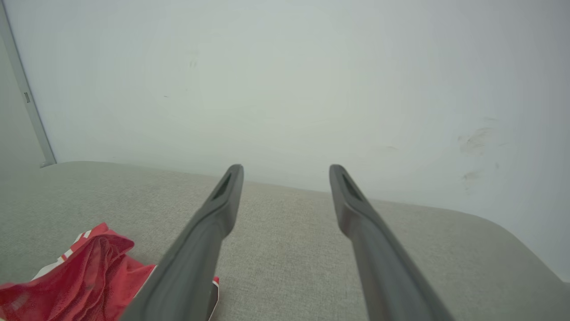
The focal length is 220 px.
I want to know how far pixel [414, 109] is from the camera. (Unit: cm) approx. 51.3 cm
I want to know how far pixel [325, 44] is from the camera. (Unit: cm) approx. 51.0 cm
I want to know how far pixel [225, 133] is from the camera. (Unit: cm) approx. 64.3 cm
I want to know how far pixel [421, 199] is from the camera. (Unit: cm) approx. 58.0 cm
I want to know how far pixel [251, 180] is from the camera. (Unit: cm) approx. 67.5 cm
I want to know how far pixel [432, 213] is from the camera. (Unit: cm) approx. 41.6 cm
